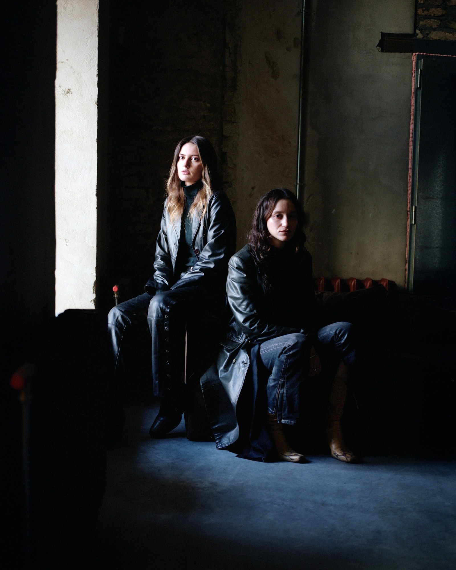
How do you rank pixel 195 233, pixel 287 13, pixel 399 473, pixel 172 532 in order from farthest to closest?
pixel 287 13 > pixel 195 233 > pixel 399 473 > pixel 172 532

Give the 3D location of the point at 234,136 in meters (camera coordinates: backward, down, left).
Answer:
(-4.38, -1.34, -0.06)

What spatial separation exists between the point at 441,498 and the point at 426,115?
353cm

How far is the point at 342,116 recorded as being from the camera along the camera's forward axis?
176 inches

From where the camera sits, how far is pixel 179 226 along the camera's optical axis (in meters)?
3.09

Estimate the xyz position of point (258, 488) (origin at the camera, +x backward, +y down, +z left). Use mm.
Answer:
(-2105, 887, -132)

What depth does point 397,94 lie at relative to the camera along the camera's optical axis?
4.47 meters

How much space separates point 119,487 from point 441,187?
382 centimetres

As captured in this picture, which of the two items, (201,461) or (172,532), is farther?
(201,461)

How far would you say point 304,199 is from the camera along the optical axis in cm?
449

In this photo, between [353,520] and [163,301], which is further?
[163,301]

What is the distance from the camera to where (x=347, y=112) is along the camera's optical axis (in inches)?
176

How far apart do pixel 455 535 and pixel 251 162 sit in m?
3.40

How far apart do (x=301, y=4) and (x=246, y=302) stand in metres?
3.18

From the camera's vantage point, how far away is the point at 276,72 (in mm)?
4379

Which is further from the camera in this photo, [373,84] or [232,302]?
[373,84]

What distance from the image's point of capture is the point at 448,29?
4.42m

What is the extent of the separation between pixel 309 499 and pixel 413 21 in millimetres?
4297

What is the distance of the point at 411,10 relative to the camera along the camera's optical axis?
4.40 metres

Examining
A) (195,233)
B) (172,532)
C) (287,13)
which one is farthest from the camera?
(287,13)

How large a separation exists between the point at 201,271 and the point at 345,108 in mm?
2513

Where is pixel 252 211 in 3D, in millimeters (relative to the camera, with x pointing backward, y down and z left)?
(-4453, -680, -222)

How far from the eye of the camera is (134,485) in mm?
2105
